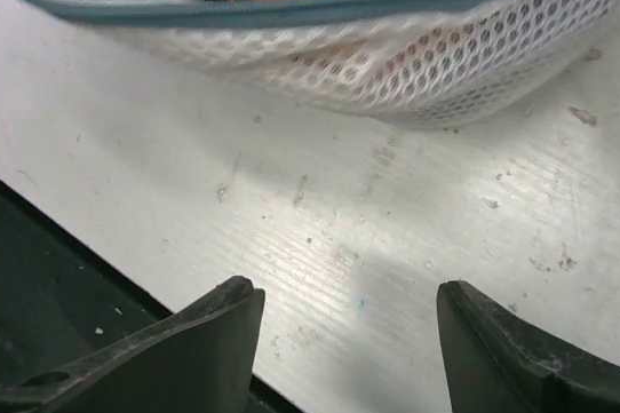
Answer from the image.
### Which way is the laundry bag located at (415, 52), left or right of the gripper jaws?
right

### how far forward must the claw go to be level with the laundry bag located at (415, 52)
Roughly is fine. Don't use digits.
three centimetres

